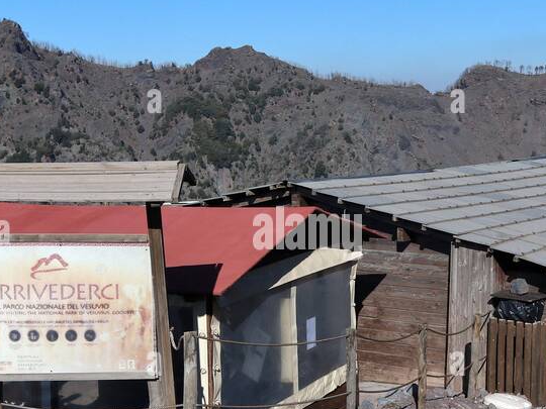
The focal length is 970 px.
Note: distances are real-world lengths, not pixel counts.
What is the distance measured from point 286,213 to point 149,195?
3.67m

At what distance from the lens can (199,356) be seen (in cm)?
995

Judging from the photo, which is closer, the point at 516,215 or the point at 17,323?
the point at 17,323

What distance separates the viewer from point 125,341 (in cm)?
900

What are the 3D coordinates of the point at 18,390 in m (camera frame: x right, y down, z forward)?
(-2.98, 2.18, 11.30)

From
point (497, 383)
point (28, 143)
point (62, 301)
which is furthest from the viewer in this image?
point (28, 143)

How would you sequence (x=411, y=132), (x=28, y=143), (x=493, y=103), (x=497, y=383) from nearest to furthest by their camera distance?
(x=497, y=383) → (x=28, y=143) → (x=411, y=132) → (x=493, y=103)

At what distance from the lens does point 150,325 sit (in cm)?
899

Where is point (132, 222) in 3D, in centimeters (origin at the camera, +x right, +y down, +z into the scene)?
(-169, 23, 1179)

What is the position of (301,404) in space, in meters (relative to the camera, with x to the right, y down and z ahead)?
(0.36, 2.48, 11.80)

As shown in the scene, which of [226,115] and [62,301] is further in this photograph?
[226,115]

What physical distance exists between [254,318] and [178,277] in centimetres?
126

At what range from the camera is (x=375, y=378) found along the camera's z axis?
13.2m

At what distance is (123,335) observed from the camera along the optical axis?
9002 millimetres

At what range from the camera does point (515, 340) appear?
1170 cm

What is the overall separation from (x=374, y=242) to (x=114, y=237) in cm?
499

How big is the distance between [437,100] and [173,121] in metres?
23.6

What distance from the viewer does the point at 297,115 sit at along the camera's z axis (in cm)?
5631

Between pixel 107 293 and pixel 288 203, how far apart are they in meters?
5.09

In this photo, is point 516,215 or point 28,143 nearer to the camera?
point 516,215

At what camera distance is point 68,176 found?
891 cm

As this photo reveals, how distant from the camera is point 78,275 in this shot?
356 inches

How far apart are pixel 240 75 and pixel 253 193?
4733cm
